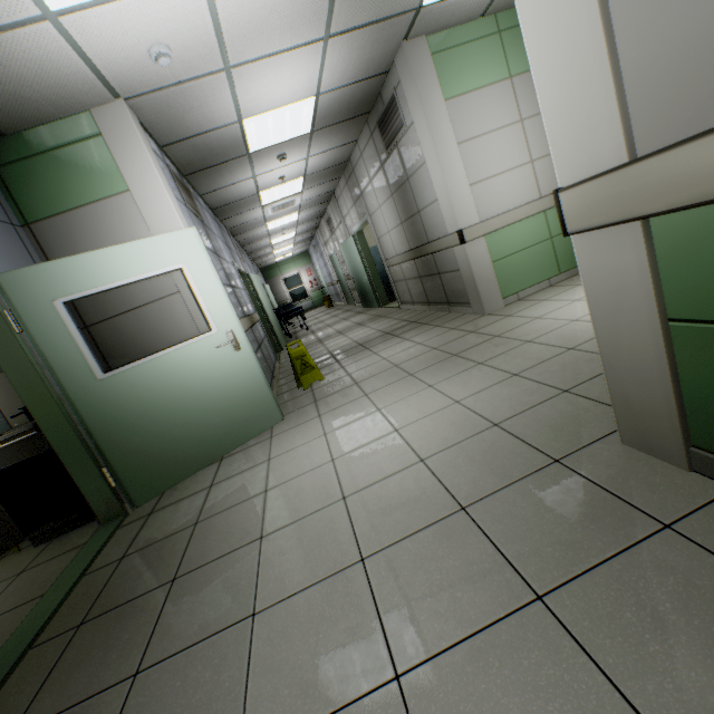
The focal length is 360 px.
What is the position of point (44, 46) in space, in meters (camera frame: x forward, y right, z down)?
(2.41, -2.11, -2.10)

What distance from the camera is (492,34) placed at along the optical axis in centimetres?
422

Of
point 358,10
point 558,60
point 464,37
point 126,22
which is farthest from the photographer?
point 464,37

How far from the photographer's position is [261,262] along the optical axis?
1803 centimetres

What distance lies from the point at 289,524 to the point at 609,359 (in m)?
1.78

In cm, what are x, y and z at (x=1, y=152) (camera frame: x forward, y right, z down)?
(309, -308, -177)

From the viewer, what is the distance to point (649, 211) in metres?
1.08

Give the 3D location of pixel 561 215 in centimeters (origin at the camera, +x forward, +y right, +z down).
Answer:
(139, 80, -55)

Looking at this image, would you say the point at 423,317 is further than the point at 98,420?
Yes

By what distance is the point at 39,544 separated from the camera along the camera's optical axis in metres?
3.08

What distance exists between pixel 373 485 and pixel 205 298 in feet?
7.65

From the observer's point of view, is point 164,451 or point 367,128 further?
point 367,128

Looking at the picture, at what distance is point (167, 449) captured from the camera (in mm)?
3094

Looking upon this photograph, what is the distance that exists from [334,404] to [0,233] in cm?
314

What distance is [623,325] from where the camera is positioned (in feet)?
4.46

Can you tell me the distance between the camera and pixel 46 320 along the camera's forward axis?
8.75 ft

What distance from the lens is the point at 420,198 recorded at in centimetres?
516

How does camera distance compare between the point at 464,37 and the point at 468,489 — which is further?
the point at 464,37

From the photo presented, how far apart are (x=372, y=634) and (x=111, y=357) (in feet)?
11.5

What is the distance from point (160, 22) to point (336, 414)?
10.8 ft

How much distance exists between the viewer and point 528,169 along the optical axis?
4.56 m

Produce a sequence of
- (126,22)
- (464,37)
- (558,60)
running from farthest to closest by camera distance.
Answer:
1. (464,37)
2. (126,22)
3. (558,60)

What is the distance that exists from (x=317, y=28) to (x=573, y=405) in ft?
12.6
